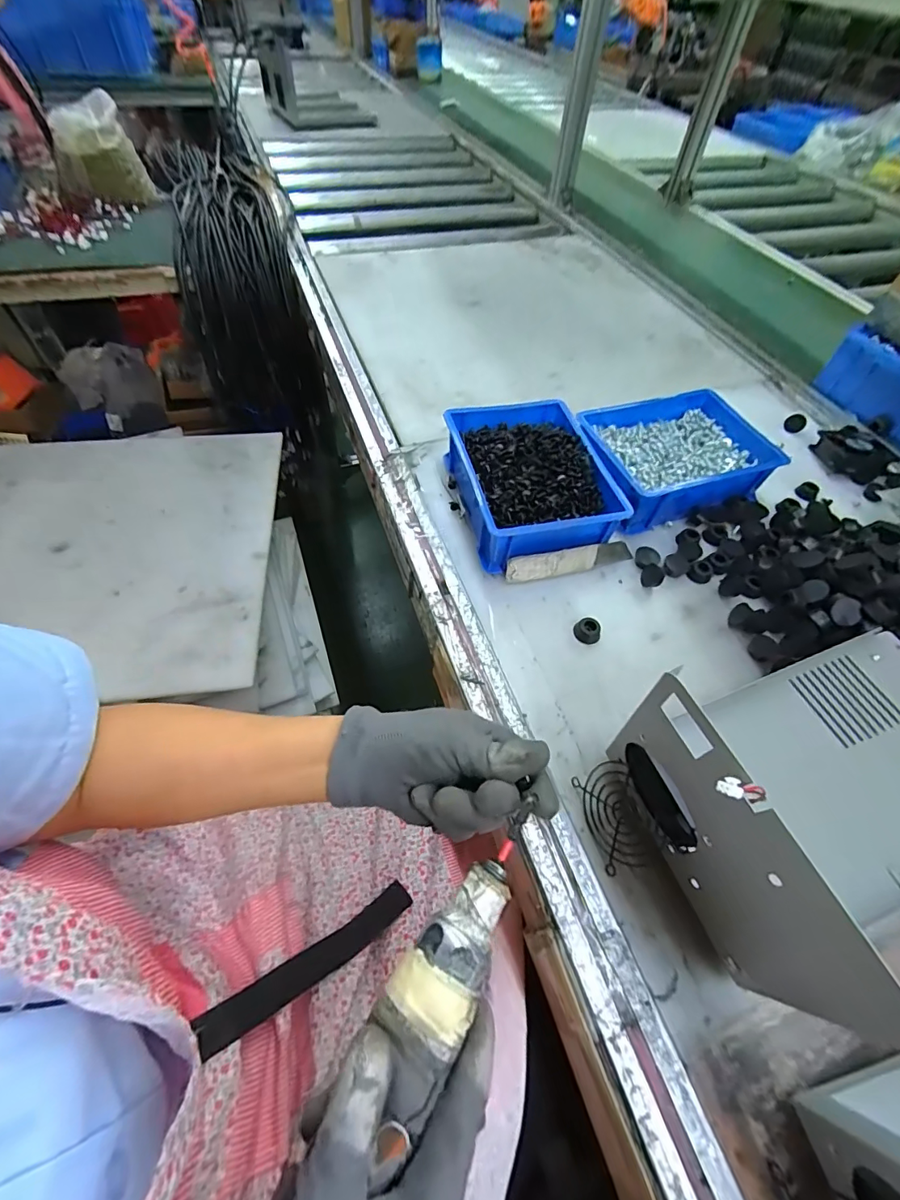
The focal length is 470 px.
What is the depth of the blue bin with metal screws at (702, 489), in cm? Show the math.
Opposite edges: (629, 518), (789, 462)
Physical size ≈ 19.6 cm
Size in pixels = √((789 - 629)² + (518 - 462)²) = 170 px
Depth = focal length · physical size / size in pixels = 470 · 19.6 / 170 = 54.2 cm
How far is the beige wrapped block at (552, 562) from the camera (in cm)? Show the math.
Opposite edges: (505, 572), (597, 557)
Physical size ≈ 9.4 cm
Size in pixels = √((597 - 505)² + (572 - 557)²) = 93 px
Depth = focal length · physical size / size in pixels = 470 · 9.4 / 93 = 47.5 cm
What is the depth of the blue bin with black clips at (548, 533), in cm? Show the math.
Opposite edges: (456, 408), (506, 572)
Physical size ≈ 18.5 cm
Size in pixels = √((506 - 456)² + (572 - 408)²) = 171 px
Depth = focal length · physical size / size in pixels = 470 · 18.5 / 171 = 50.8 cm
